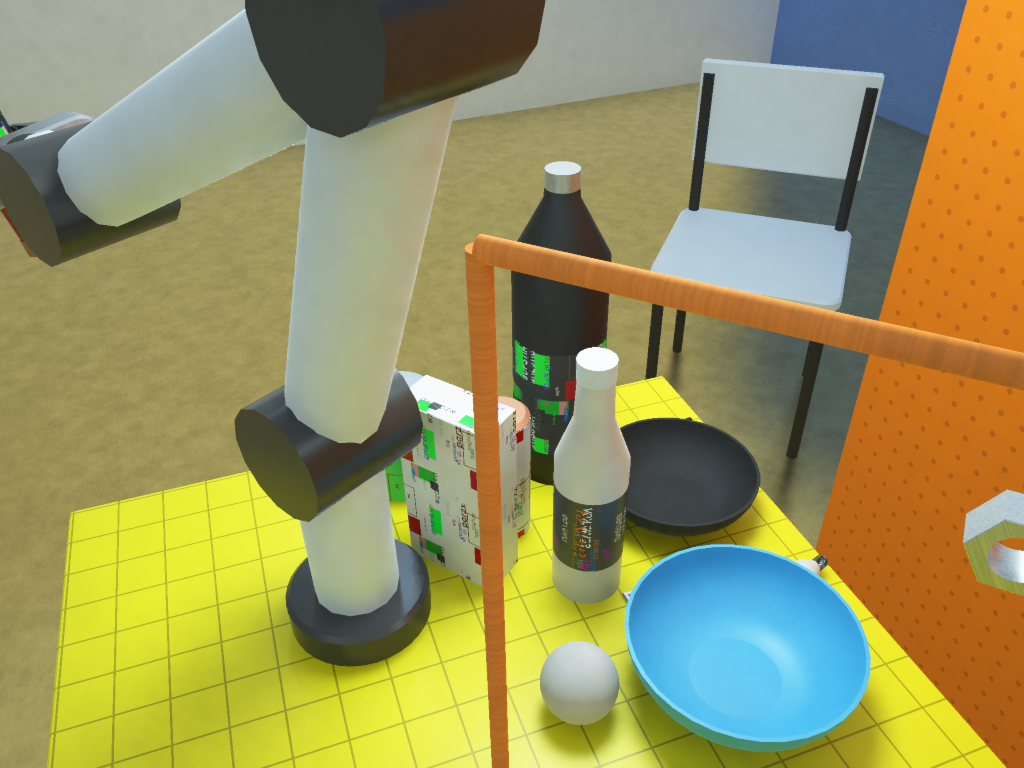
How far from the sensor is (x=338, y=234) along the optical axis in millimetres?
433

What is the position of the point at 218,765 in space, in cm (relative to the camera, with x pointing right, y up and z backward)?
(-21.1, -27.4, -61.2)

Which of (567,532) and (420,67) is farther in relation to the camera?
(567,532)

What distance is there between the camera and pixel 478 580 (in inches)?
29.11

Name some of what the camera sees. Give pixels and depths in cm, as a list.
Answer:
- bottle [590, 486]: 64.7 cm

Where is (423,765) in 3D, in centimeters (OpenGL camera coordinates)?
(-6.3, -27.3, -61.0)

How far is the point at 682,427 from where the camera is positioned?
862 mm

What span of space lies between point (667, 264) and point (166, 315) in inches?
66.15

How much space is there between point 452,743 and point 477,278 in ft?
1.508

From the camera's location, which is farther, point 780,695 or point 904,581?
point 904,581

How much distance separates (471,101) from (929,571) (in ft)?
12.091

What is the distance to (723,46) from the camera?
15.506 feet

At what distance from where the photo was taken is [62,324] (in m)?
2.760

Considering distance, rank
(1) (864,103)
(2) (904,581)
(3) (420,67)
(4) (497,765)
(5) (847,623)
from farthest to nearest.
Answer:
(1) (864,103), (2) (904,581), (5) (847,623), (4) (497,765), (3) (420,67)

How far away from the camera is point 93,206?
0.590 m

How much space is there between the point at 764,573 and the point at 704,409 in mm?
1678

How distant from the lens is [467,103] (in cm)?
429.7

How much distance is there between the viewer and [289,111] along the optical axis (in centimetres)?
41.6
